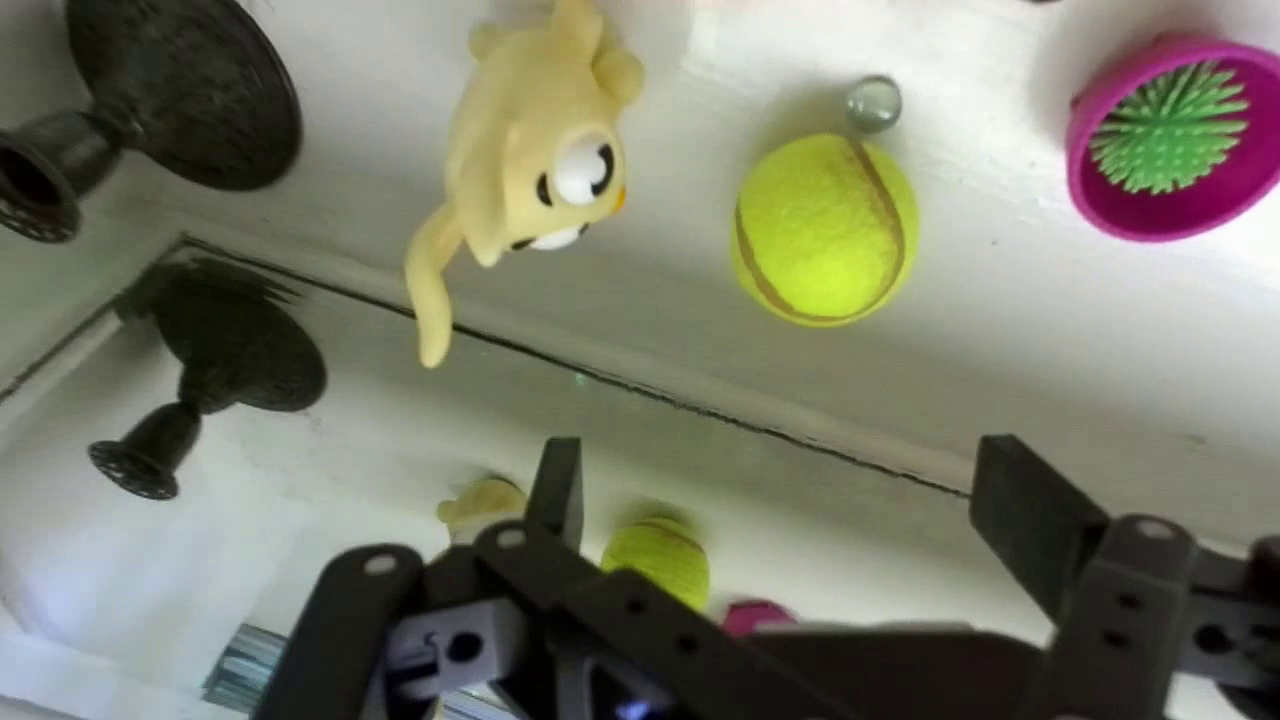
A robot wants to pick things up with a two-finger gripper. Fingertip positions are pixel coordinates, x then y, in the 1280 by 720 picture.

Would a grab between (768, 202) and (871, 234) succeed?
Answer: No

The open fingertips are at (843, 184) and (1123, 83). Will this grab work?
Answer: No

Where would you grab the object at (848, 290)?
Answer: [[703, 216], [952, 217]]

